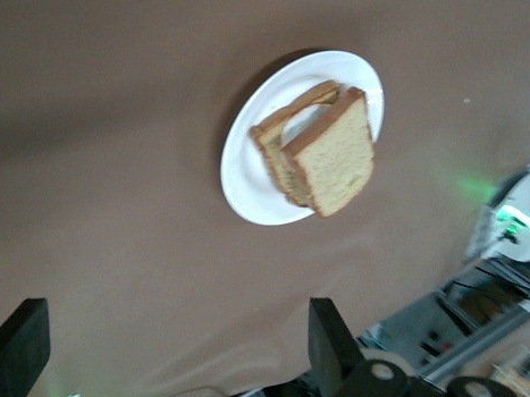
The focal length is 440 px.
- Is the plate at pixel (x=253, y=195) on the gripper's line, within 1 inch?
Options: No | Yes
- No
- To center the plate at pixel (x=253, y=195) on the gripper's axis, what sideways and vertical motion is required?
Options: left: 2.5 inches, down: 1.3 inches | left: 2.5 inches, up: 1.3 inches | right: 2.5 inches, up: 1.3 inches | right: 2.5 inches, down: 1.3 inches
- right: 2.5 inches, down: 1.3 inches
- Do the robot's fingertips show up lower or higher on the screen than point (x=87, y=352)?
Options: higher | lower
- higher
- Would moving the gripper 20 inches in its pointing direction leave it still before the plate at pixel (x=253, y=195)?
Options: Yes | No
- No
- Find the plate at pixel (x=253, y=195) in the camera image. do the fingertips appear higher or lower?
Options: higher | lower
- lower
